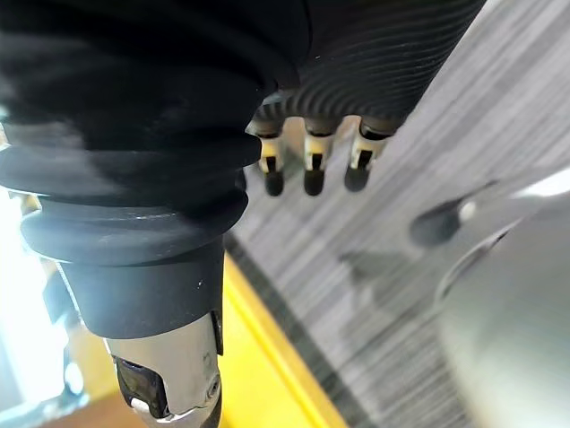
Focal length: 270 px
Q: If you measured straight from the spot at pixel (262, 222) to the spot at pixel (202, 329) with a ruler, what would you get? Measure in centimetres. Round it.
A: 58 cm
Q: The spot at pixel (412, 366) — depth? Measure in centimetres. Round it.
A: 53 cm
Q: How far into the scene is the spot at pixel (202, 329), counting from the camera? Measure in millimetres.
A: 80 mm
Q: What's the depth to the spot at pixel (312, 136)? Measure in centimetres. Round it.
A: 17 cm
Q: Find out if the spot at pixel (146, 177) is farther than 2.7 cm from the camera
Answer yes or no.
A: yes
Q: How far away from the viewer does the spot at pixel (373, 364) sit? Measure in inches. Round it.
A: 22 in
